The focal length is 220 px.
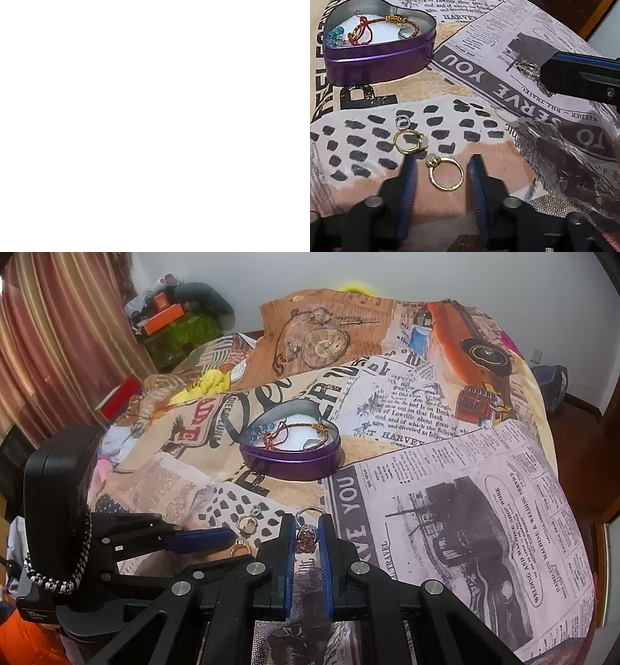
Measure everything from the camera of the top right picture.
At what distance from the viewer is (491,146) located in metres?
0.137

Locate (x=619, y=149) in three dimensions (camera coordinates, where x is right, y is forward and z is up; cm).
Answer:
(13.6, 15.4, -2.3)

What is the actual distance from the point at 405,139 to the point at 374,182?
0.035 meters

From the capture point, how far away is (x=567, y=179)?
0.426 ft

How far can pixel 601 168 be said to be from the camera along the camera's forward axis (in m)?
0.139

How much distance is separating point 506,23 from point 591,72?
0.675ft

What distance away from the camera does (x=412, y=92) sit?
0.157 metres

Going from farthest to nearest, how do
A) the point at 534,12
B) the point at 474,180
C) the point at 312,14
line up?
1. the point at 534,12
2. the point at 312,14
3. the point at 474,180

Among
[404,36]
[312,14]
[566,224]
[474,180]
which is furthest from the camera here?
[312,14]

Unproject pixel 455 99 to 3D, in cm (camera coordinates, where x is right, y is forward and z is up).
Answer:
(-0.7, 16.1, 1.9)

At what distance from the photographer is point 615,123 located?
0.191 metres

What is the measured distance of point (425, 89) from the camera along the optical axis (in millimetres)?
162

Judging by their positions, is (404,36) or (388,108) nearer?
(388,108)

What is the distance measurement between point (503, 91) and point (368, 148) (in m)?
0.121

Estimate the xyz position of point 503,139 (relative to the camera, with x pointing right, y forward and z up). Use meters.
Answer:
(0.026, 0.141, -0.009)

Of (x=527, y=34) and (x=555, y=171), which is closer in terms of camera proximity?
(x=555, y=171)

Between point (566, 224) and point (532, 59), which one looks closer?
point (566, 224)

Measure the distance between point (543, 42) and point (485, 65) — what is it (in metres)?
0.111

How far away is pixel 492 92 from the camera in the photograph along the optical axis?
183 mm

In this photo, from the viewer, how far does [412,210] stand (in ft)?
0.321

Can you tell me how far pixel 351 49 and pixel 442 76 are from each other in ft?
0.273

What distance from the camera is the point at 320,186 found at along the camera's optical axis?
100 millimetres

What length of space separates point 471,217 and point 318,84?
0.158 metres
